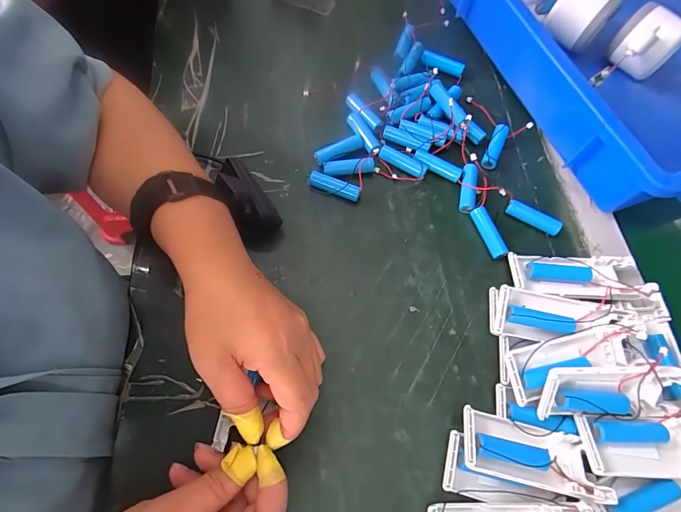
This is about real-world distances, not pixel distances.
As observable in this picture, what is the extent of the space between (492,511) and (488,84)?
0.395 m

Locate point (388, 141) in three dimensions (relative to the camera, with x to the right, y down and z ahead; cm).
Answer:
(4.9, -11.7, 37.1)

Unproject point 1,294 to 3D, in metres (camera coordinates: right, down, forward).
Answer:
(-0.190, 0.022, 0.204)

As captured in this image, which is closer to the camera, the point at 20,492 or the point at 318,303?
the point at 20,492

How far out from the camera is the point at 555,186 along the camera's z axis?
360 millimetres

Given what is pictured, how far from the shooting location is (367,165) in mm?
350

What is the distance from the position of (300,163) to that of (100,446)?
27.9 centimetres

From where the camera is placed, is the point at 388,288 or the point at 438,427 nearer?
the point at 438,427

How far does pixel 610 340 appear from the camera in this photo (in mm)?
276

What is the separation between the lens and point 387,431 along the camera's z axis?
276 mm

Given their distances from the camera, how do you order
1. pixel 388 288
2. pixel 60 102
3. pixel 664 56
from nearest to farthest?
pixel 60 102 → pixel 388 288 → pixel 664 56

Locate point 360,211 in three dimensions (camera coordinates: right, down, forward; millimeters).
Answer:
(19, -43, 348)

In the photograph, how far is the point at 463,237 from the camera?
0.340 m

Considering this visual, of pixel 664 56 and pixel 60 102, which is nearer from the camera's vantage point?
pixel 60 102

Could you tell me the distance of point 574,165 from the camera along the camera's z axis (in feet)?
1.143

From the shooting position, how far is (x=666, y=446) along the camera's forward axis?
263mm

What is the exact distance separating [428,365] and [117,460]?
24.0 centimetres

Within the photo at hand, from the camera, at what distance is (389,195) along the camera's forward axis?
0.351 metres

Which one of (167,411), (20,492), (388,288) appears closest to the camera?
(20,492)

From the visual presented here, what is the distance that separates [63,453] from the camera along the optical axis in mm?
225

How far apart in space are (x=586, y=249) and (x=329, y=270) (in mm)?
237

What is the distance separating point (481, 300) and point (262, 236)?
0.198 metres

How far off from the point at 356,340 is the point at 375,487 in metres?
0.104
